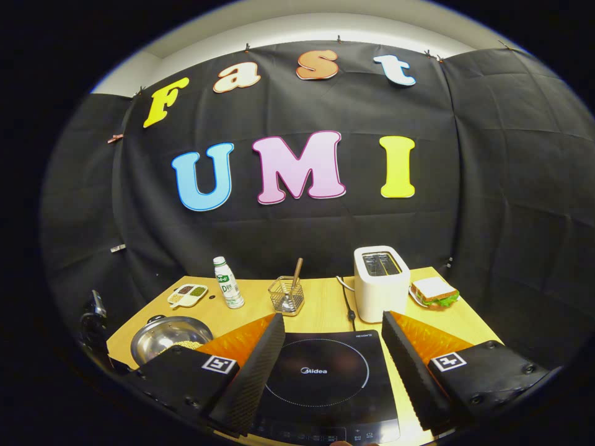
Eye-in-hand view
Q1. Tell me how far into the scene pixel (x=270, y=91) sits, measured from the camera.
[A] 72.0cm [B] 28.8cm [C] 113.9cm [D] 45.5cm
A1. [A]

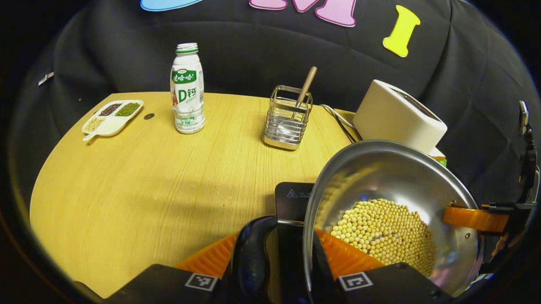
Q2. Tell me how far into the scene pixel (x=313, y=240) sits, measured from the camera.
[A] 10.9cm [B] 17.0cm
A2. [A]

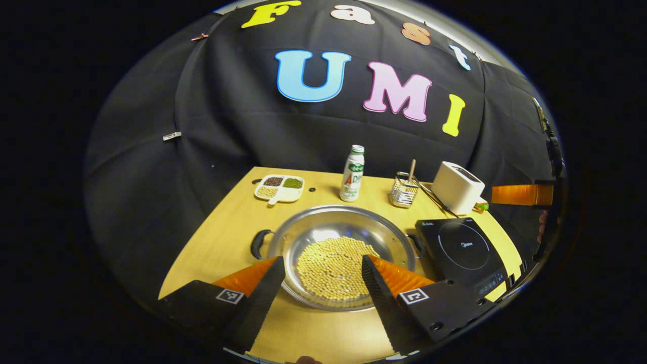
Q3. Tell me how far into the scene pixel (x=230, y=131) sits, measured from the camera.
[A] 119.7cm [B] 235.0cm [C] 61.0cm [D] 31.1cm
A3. [C]

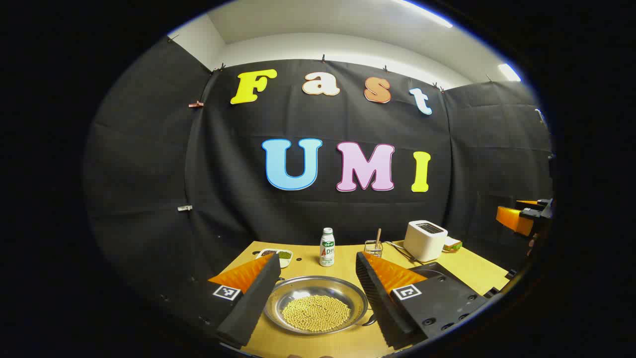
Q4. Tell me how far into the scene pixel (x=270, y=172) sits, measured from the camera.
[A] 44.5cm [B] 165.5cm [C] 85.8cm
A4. [C]

